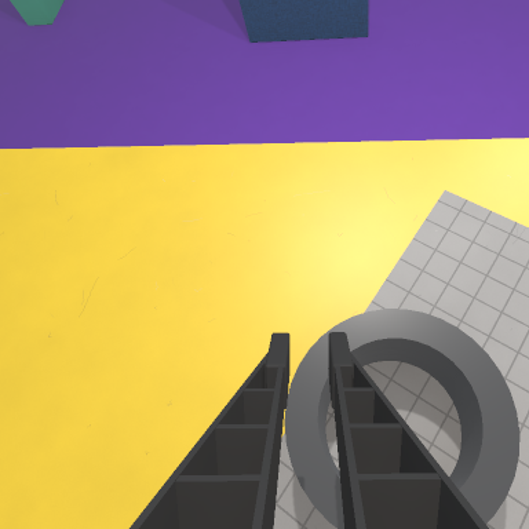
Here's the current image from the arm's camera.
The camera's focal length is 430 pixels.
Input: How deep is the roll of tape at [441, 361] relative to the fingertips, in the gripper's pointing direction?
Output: 0.061 m
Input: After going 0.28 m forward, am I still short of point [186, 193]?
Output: no
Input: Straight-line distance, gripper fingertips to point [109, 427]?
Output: 0.176 m
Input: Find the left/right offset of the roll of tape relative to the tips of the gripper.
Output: right by 0.068 m
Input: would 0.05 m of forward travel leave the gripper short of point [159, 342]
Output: yes
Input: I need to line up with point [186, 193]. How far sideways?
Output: left by 0.095 m
